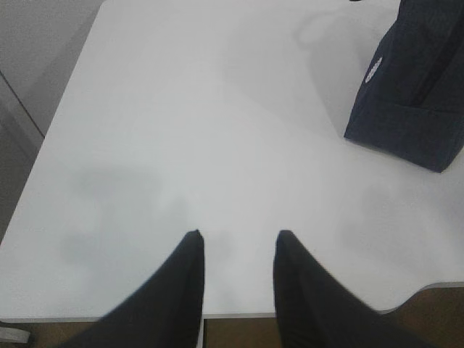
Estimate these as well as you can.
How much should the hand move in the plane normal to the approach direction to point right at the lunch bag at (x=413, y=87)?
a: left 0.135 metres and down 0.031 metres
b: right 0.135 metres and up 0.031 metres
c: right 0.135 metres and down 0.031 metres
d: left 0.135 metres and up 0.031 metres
b
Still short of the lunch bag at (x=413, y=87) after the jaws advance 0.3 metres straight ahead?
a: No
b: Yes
a
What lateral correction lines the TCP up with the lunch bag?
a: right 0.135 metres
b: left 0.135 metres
a
